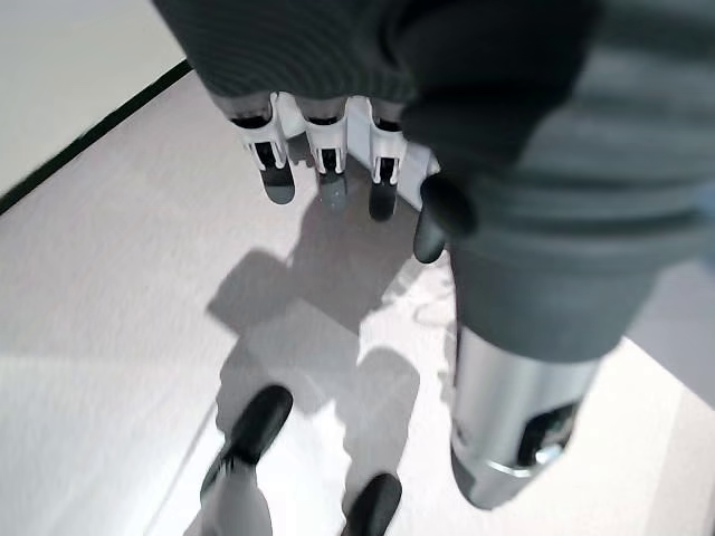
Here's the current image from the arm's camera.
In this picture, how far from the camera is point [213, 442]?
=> 59.0 centimetres
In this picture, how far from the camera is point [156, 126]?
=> 62.7 centimetres
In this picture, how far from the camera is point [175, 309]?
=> 60.0 centimetres
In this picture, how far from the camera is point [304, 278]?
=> 67.3 centimetres
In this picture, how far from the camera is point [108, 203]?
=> 59.0 centimetres
